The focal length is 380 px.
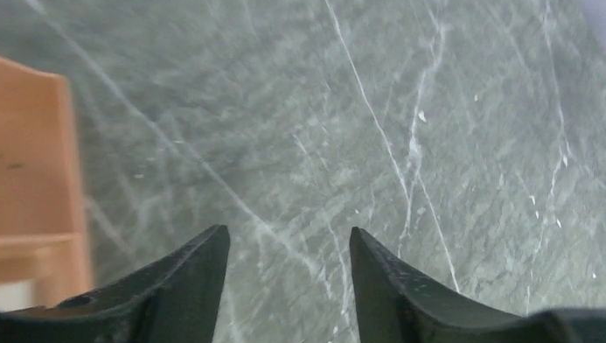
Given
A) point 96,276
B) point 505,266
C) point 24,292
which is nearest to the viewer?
point 24,292

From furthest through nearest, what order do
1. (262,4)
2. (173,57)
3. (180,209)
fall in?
1. (262,4)
2. (173,57)
3. (180,209)

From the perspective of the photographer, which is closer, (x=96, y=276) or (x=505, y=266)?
(x=96, y=276)

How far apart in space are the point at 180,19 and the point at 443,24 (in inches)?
10.13

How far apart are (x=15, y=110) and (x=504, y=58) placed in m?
0.44

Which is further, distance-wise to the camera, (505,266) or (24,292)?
(505,266)

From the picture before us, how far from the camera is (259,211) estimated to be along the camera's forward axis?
26.0 cm

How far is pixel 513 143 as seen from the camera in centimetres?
38.2

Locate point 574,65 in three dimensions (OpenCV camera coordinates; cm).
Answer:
(33.1, -13.0, 46.2)

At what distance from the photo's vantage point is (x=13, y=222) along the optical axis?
0.20 metres

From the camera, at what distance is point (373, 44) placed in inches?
13.41

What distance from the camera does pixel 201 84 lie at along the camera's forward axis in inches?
10.52

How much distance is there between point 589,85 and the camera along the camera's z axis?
465 mm

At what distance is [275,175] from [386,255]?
17.3 cm

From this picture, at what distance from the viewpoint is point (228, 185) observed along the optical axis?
0.840 feet

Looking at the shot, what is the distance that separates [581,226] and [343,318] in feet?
0.99

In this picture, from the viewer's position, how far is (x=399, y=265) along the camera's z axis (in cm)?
9.9

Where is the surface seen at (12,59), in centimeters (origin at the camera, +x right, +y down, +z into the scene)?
(-17.2, -6.6, 22.4)

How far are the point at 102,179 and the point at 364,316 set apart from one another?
0.18m

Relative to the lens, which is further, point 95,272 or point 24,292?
point 95,272

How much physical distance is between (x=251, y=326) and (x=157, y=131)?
14.0cm

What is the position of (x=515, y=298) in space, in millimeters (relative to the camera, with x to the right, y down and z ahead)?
(191, 114, 331)

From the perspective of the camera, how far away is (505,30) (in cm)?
42.3
